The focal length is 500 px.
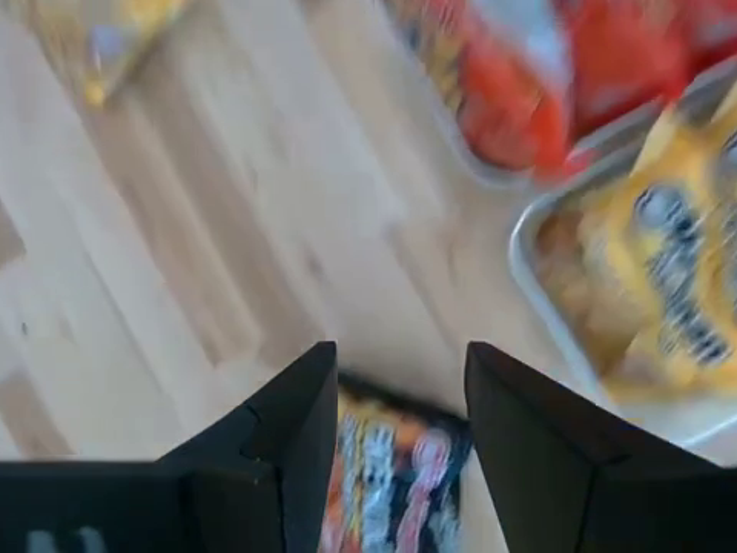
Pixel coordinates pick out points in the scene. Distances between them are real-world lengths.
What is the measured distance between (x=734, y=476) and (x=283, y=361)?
0.33 meters

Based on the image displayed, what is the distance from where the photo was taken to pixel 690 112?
237 millimetres

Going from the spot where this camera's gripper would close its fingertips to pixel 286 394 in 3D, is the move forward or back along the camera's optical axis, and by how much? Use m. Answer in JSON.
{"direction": "back", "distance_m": 0.031}

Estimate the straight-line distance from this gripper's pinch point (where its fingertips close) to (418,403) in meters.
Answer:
0.21

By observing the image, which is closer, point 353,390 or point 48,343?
point 353,390

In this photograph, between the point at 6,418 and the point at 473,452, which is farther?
the point at 6,418

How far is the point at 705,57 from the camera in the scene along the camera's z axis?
23.7 centimetres

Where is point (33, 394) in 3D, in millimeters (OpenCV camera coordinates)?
(-261, 91, 376)

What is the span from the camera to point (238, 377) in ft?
1.17

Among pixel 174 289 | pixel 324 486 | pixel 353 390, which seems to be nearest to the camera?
pixel 324 486

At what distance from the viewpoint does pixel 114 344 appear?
365mm

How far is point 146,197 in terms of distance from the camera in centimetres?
35.5

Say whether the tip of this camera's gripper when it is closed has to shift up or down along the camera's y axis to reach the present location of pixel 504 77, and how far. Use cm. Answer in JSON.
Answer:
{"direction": "up", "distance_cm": 9.3}

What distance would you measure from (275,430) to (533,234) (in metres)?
0.28

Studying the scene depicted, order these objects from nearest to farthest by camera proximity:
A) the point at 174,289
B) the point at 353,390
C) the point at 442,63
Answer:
the point at 442,63 → the point at 353,390 → the point at 174,289

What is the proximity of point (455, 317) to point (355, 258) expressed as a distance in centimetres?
7.8

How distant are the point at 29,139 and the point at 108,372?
18.4 cm

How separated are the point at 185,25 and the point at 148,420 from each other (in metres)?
0.29

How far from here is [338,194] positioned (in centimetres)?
33.9

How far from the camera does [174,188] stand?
1.154 feet

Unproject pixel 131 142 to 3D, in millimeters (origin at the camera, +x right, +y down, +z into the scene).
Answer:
(-172, -97, 353)

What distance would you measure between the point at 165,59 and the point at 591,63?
27.9 cm

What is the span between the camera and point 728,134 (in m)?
0.23

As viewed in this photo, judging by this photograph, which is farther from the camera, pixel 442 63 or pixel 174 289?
pixel 174 289

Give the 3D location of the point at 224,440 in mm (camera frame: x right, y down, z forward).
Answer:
(-19, 21, 63)

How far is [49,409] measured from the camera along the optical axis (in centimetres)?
37.5

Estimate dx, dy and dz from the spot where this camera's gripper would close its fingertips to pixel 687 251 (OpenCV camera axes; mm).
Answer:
(132, -30, 110)
